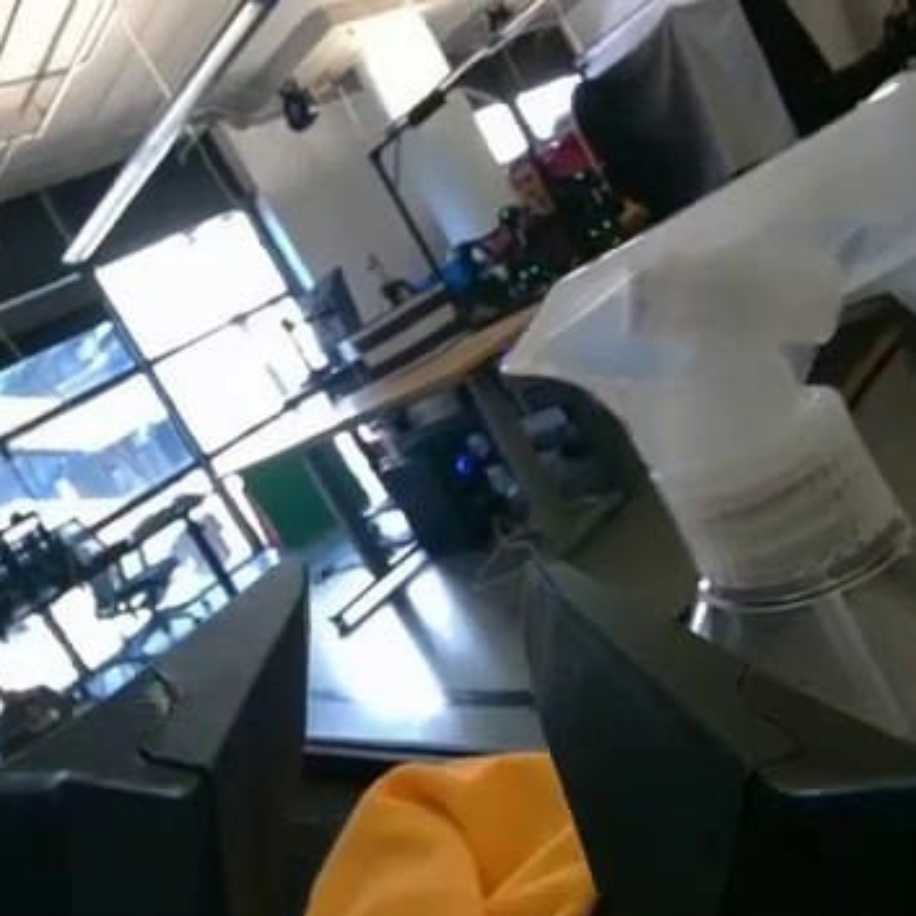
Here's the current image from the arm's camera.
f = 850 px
the spray bottle at (x=834, y=445) alignment move from the tool axis: right: 7 centimetres / up: 1 centimetre
remaining end effector advance to the spray bottle at (x=834, y=445): 3 centimetres
